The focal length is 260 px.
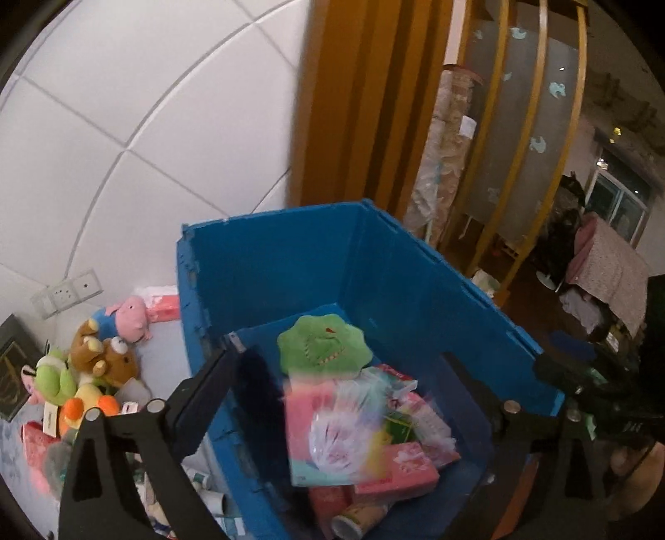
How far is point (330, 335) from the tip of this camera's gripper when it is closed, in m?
0.478

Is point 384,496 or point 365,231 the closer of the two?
point 384,496

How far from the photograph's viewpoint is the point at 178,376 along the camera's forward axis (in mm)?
465

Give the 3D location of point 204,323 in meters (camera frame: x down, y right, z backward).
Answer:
(0.048, -0.142, -0.249)

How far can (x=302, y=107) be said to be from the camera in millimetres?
512

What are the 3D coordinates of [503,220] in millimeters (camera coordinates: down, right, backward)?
(-303, 857, -1061)

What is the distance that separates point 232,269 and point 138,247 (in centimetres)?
30.3

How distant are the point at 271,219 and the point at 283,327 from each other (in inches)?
10.94

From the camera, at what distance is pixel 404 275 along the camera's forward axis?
1.590 feet

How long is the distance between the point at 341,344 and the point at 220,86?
2.205ft

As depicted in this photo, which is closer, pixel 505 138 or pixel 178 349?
pixel 178 349

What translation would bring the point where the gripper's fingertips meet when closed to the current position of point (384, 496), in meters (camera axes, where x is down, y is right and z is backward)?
(0.261, 0.069, -0.119)

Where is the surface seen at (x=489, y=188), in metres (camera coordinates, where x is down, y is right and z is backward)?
(-0.452, 0.763, -1.026)

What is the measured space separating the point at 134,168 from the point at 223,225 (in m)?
0.290

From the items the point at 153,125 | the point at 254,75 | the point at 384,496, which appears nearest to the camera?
the point at 384,496

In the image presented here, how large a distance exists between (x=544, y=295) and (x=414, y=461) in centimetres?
298.8

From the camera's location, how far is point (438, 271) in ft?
1.364

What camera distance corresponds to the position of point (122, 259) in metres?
0.485

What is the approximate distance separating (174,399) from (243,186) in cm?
64.8

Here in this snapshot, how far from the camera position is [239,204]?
2.094 ft

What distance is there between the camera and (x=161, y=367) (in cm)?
47.0

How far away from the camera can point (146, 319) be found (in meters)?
0.498

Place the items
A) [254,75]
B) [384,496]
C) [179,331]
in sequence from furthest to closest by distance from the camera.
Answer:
[179,331] → [254,75] → [384,496]

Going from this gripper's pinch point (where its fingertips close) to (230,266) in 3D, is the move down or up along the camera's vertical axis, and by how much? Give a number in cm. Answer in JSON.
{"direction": "up", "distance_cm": 6.3}

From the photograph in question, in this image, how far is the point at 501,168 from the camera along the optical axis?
0.938 m

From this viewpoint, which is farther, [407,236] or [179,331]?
[179,331]

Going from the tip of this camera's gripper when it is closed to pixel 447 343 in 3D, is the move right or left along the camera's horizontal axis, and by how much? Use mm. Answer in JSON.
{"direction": "right", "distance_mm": 204}
